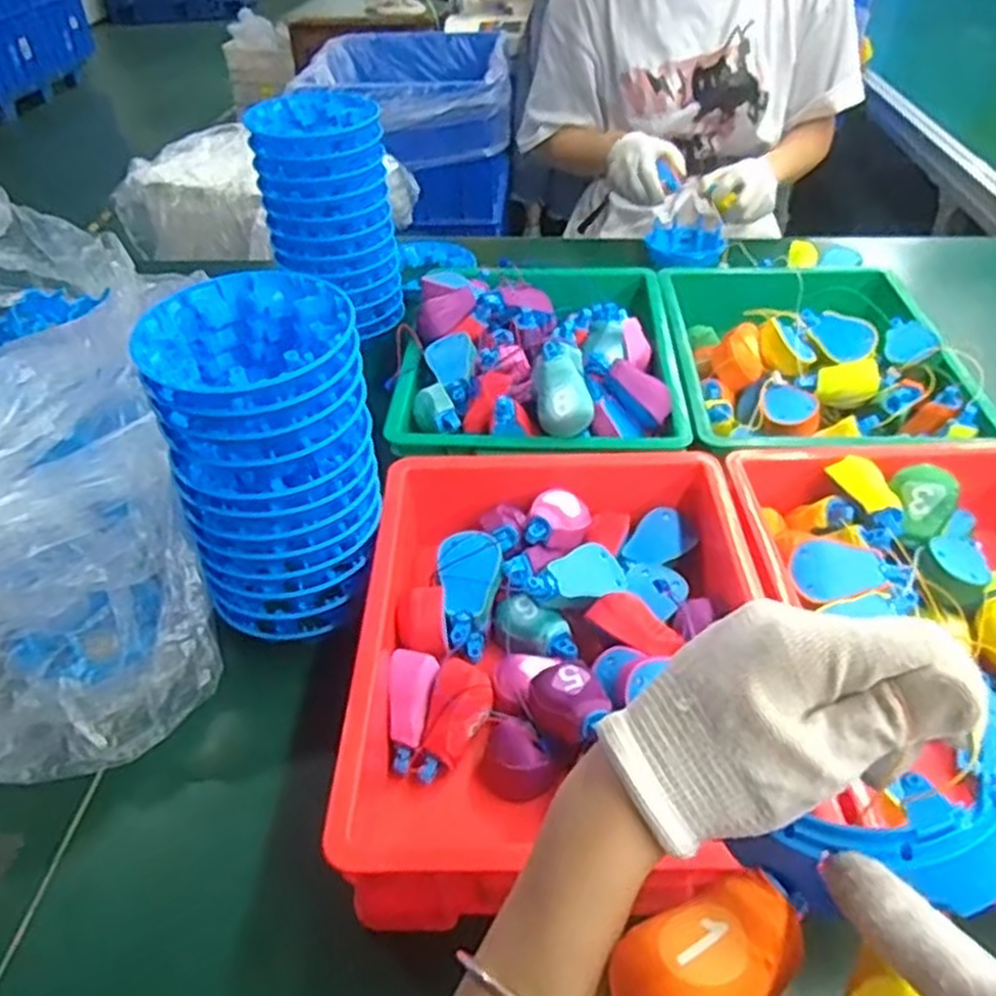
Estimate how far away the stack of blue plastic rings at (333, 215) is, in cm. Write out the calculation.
Opposite edges: (304, 89), (365, 340)
True size: about 28.4 cm
Apparent size = sqrt((365 - 304)^2 + (340 - 89)^2) = 258 px
Focal length: about 810 px
Distance = focal length * true size / apparent size = 810 * 28.4 / 258 = 89.2 cm
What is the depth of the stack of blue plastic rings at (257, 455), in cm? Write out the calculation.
Opposite edges: (215, 276), (331, 631)
True size: about 26.6 cm
Apparent size = sqrt((331 - 215)^2 + (631 - 276)^2) = 373 px
Distance = focal length * true size / apparent size = 810 * 26.6 / 373 = 57.8 cm
